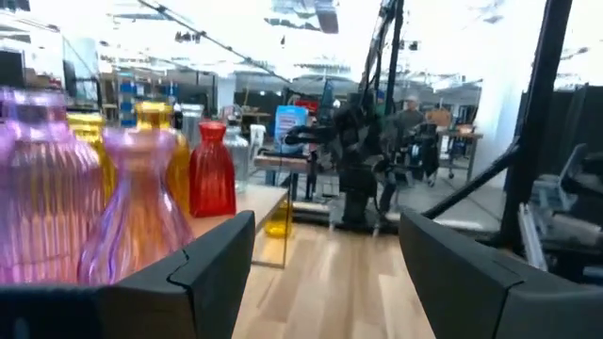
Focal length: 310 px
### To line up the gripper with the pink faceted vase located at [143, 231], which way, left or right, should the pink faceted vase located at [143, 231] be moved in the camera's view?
right

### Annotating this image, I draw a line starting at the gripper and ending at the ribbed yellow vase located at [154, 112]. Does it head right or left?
left

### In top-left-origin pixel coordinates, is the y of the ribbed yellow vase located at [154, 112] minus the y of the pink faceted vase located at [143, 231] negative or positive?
negative

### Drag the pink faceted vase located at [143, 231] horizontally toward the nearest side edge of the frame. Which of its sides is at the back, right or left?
right

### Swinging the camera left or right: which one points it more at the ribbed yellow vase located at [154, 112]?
left

